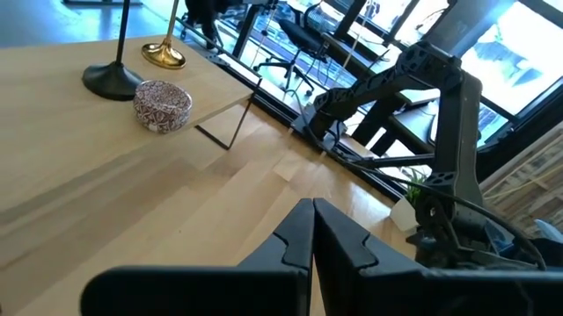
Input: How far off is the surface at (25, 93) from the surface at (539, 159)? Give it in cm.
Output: Best guess: 400 centimeters.
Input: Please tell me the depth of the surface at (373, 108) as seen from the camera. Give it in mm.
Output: About 1103 millimeters from the camera.
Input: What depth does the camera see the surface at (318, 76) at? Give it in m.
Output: Approximately 3.15 meters.
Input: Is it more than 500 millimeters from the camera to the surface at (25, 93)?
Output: no
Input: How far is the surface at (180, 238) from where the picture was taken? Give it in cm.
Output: Close to 42 centimeters.
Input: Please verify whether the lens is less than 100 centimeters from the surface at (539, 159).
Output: no
